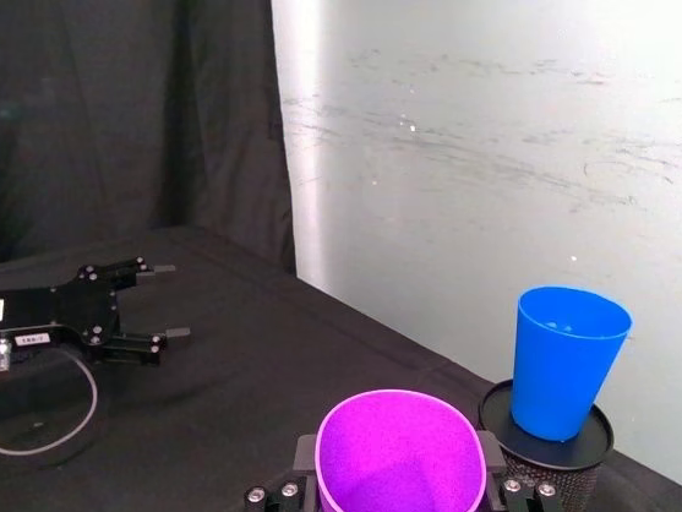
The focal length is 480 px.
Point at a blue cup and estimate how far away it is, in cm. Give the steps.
Pixel: (577, 315)
Edge pixels: (520, 426), (586, 290)
Apparent span = √((586 − 520)² + (426 − 290)²) = 151 px
True span ≈ 9.5 cm
Depth = focal length × true span ÷ apparent span = 480 × 9.5 ÷ 151 = 30.2 cm
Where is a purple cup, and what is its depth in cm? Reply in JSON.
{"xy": [400, 466], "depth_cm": 16.9}
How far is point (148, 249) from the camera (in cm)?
78.2
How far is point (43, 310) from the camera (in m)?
0.366
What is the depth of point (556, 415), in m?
0.287
